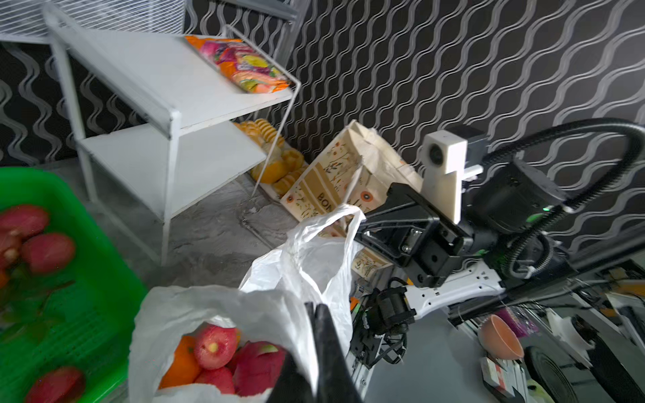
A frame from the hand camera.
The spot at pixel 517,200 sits 234 millimeters from the camera.
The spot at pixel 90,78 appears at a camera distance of 473 millimeters.
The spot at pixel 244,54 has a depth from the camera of 404 millimeters.
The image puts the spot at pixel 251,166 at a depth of 542 millimeters.
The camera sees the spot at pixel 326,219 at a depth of 174 millimeters.
